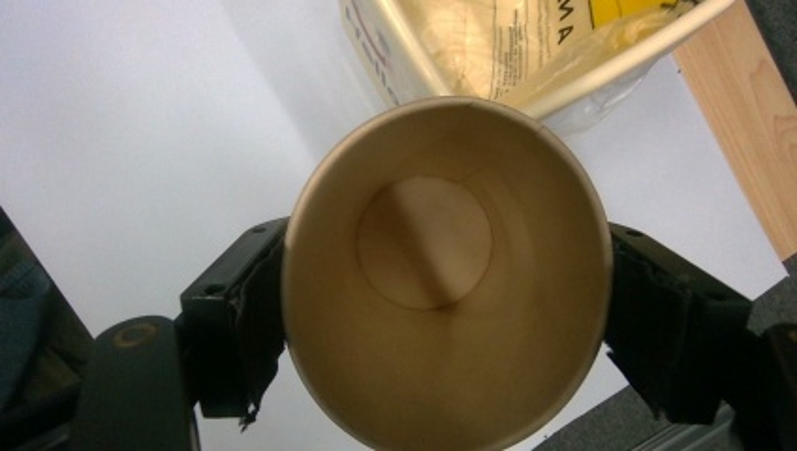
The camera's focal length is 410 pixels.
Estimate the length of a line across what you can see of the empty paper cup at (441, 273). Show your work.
Real span ≈ 6.6 cm
Edge pixels: (284, 273), (608, 273)
Span in pixels = 608 - 284 = 324 px
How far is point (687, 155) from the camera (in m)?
0.336
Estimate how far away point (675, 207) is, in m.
0.338
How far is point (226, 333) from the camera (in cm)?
6.6
